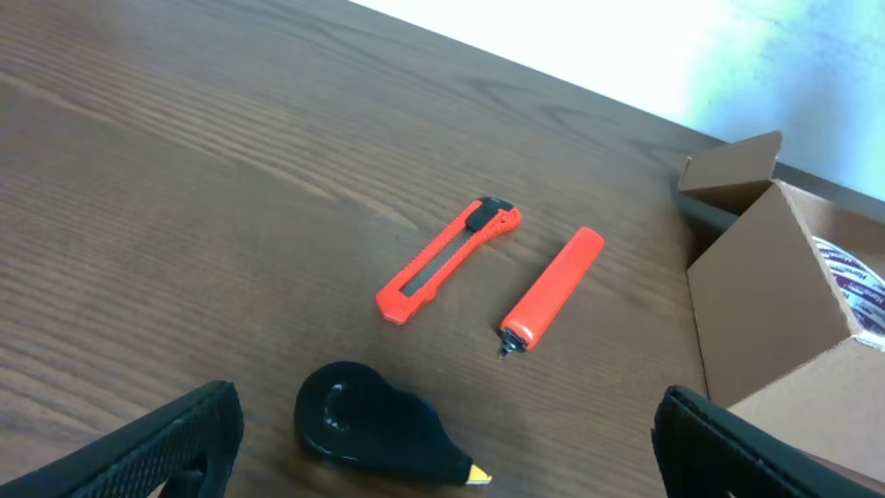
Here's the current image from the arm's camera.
Operator: How far does the red marker lie from the point of view of this shot, in millimetres?
Robot: 269 mm
Operator: Planning a pinch grasp: is the red marker narrower than the 10 mm finger gap? Answer yes or no.
Robot: no
Operator: Calculate the distance from the black dispenser at [369, 423] to the red marker at [549, 288]. Report lengths in millimetres.
Robot: 129 mm
Operator: Which of the black dispenser and the red cutter is the camera farther from?
Robot: the red cutter
